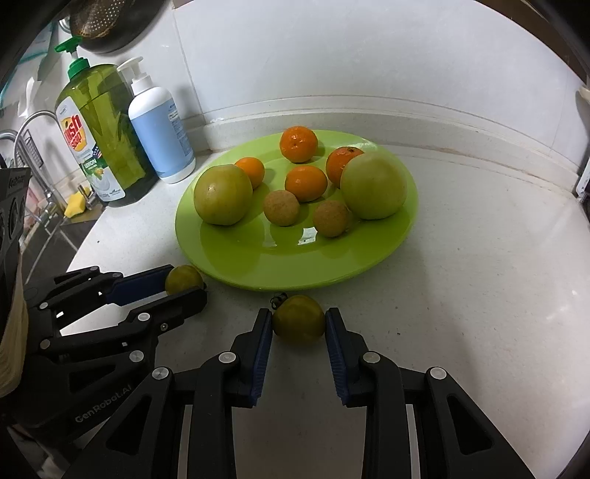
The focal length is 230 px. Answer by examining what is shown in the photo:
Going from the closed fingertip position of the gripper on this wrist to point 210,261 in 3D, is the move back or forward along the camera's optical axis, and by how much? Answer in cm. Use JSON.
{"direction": "forward", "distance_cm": 2.1}

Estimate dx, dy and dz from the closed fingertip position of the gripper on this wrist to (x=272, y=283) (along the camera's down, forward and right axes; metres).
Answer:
(-0.019, 0.004, -0.016)

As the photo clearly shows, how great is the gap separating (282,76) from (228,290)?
0.256 metres

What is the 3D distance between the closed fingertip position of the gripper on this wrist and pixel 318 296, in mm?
22

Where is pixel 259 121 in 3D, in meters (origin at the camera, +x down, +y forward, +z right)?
(-0.174, 0.262, -0.051)

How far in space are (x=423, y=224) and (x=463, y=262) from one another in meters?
0.048

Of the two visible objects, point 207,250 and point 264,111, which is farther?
point 264,111

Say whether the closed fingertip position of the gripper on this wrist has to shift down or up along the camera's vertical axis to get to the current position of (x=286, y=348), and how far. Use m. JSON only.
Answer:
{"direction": "down", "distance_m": 0.020}

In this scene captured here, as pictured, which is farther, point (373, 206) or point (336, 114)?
point (336, 114)

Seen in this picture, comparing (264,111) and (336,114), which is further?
(264,111)

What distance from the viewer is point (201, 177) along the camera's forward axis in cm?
16.6

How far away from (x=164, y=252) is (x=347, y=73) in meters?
0.284

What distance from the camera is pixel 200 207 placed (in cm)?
16.5

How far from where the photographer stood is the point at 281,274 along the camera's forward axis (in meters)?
0.139

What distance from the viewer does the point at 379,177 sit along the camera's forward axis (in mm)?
137

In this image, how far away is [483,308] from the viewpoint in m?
0.118

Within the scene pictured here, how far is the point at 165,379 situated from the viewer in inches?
2.37

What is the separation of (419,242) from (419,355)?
0.290ft

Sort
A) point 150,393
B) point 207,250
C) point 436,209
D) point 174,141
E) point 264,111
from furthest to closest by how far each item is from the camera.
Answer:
point 264,111 > point 174,141 > point 436,209 > point 207,250 > point 150,393

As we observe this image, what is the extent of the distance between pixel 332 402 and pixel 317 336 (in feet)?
0.131

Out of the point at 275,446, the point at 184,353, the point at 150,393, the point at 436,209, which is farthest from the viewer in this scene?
the point at 436,209

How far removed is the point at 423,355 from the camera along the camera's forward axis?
11.1 cm

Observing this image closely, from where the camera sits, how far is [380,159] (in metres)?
0.139

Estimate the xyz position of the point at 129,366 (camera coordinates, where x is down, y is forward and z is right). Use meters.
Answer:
(0.045, 0.064, -0.067)

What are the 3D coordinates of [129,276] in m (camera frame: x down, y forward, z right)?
(0.016, 0.123, -0.114)

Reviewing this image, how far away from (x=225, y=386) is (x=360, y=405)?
0.048 meters

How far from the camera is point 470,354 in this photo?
0.103 meters
